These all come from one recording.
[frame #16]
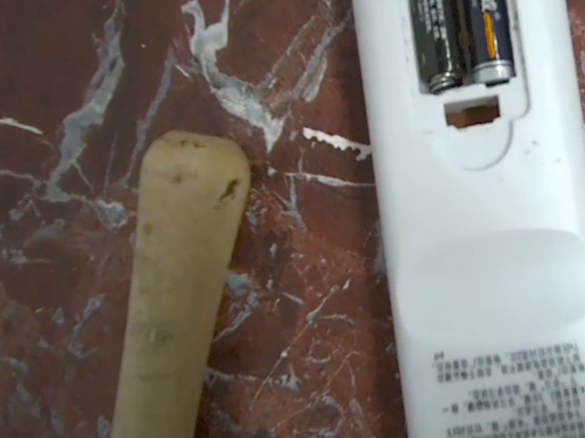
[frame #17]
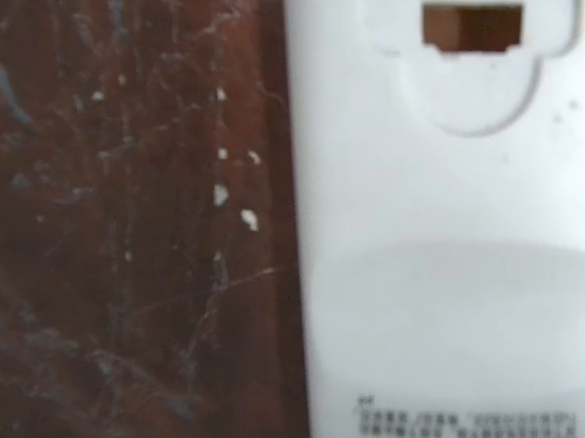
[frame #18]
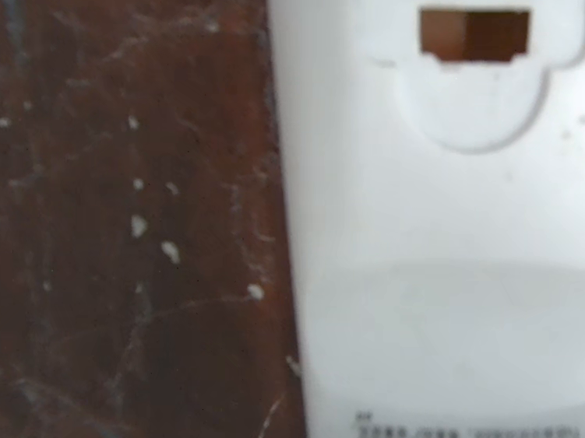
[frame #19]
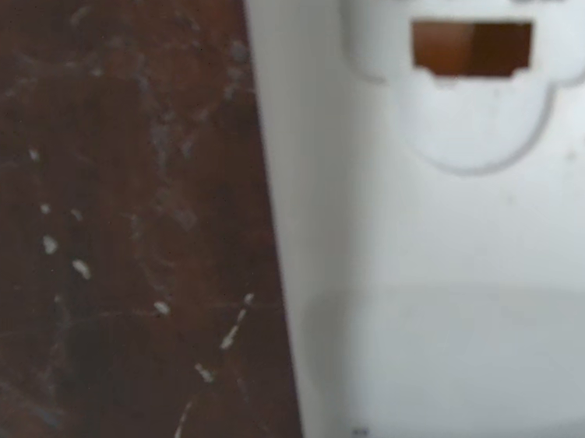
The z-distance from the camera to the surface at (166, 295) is 11 cm.
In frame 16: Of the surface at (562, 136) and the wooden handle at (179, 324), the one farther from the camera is the wooden handle at (179, 324).
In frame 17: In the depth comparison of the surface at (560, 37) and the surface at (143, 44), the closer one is the surface at (560, 37).
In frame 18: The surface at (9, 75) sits 9 cm from the camera.
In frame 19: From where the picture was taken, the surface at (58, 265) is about 11 cm away.
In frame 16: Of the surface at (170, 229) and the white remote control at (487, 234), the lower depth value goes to the white remote control at (487, 234).
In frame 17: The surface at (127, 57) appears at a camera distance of 9 cm.
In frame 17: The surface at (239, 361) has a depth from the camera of 11 cm.
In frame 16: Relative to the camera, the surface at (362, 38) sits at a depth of 12 cm.
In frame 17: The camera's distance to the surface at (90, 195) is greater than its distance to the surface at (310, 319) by 3 cm.
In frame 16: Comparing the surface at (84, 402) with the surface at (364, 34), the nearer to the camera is the surface at (364, 34).
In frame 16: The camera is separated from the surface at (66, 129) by 17 cm.
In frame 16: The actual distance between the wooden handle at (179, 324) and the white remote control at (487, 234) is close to 7 cm.
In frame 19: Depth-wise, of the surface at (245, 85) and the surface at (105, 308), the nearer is the surface at (245, 85).
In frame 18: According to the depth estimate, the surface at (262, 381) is 10 cm from the camera.
